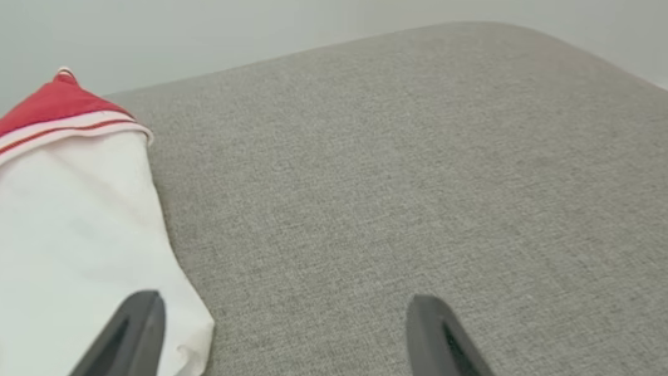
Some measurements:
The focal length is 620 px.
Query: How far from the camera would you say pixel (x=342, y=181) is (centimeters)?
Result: 27.9 cm
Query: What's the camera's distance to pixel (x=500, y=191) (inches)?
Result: 10.7 in
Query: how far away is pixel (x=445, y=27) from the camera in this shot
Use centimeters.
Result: 48.3 cm
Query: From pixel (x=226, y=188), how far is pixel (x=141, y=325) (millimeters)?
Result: 185 mm
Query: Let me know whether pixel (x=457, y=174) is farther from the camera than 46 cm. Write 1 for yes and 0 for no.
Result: 0
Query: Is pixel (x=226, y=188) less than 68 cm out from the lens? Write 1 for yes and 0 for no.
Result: 1
